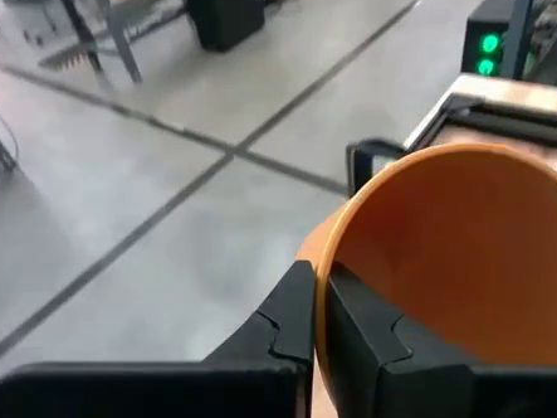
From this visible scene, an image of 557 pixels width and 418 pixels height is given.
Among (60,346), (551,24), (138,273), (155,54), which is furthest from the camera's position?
(155,54)

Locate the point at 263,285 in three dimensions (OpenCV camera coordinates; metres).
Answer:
(-0.062, 0.316, 1.694)

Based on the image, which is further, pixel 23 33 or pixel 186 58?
pixel 23 33

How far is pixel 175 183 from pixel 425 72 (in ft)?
5.97

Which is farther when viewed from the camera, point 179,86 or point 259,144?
point 179,86

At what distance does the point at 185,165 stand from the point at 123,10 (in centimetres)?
178.2

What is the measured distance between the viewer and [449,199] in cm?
13.5

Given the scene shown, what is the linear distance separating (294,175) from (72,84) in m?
2.62

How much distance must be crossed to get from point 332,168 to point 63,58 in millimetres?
3318

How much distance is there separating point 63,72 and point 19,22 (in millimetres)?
1406

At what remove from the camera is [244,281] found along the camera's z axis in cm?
172.5

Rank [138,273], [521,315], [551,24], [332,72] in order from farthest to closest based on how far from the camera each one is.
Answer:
[332,72] > [551,24] > [138,273] > [521,315]

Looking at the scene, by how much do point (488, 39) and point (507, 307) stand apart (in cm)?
226.2

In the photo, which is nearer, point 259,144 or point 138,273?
point 138,273

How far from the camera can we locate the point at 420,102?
249.0 centimetres

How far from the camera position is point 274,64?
329.3 cm

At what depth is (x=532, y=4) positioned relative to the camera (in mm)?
1545

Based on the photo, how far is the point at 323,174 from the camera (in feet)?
7.08

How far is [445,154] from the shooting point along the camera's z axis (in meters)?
0.12

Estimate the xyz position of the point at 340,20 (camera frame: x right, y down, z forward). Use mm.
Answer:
(564, -1717, 3698)

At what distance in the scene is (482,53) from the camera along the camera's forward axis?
2.05 metres

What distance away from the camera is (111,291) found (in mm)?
1824

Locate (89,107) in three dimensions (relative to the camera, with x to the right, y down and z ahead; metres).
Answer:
(-1.516, -0.815, 3.294)
